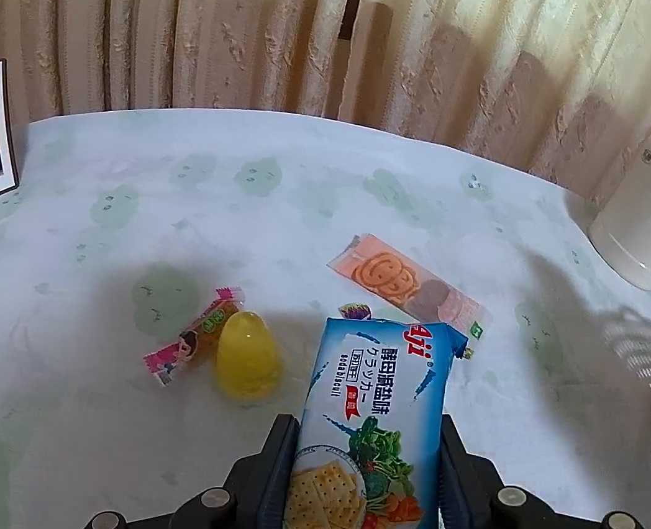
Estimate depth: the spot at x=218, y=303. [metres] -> 0.220 m.
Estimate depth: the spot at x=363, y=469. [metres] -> 0.088 m.
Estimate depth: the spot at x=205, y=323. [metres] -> 0.206 m.
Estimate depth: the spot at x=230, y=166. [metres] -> 0.358 m.
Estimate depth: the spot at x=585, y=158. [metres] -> 0.883 m.
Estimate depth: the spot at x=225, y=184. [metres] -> 0.334 m.
